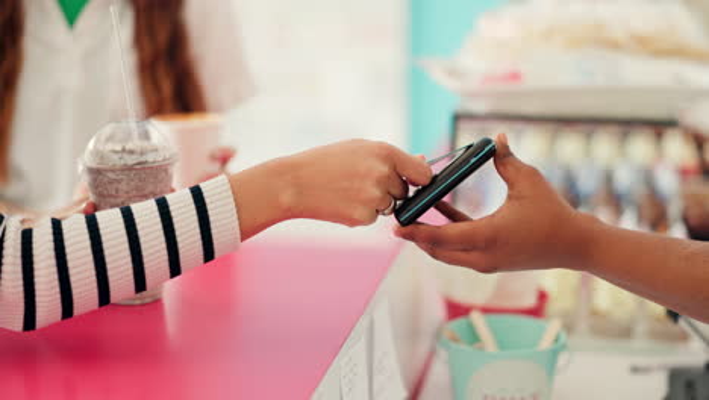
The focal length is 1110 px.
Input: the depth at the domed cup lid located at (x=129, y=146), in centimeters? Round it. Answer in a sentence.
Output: The camera sees the domed cup lid located at (x=129, y=146) at a depth of 115 cm.
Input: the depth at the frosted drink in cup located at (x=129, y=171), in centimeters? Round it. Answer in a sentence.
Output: The camera sees the frosted drink in cup located at (x=129, y=171) at a depth of 115 cm.
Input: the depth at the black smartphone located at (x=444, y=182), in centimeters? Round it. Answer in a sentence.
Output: The camera sees the black smartphone located at (x=444, y=182) at a depth of 105 cm.
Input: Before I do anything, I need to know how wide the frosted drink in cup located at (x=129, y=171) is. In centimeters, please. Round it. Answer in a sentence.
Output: The real width of the frosted drink in cup located at (x=129, y=171) is roughly 9 cm.
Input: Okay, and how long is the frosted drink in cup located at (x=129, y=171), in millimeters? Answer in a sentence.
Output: The actual length of the frosted drink in cup located at (x=129, y=171) is close to 190 mm.
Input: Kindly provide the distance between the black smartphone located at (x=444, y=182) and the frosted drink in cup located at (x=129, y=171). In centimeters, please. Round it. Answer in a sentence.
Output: The actual distance between the black smartphone located at (x=444, y=182) and the frosted drink in cup located at (x=129, y=171) is close to 33 cm.
